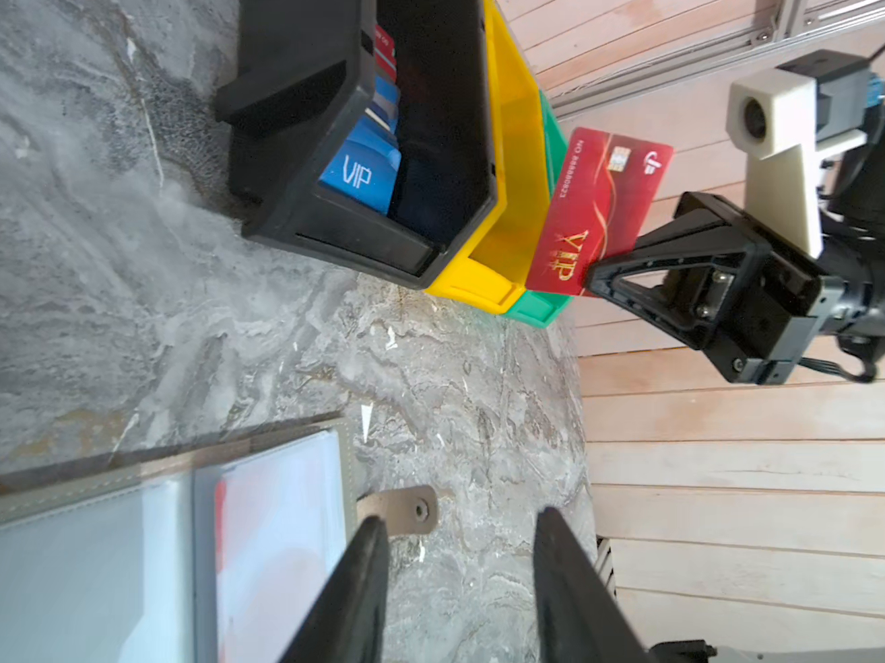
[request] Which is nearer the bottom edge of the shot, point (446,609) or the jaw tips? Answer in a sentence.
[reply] Point (446,609) is nearer the bottom of the shot than the jaw tips.
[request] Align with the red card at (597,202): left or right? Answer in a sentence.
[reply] The lateral correction needed for the red card at (597,202) is to the right.
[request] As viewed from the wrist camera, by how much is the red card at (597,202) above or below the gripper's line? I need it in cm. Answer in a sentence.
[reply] The TCP, moving up or down in the tool frame to center on the red card at (597,202), needs to go 1.5 cm up.
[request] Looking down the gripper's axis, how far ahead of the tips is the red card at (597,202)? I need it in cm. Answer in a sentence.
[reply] The forward offset of the red card at (597,202) from the gripper's fingertips along the approach axis is 16.2 cm.
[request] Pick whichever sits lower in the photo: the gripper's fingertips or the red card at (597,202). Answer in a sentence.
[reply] The gripper's fingertips are lower in the photo.
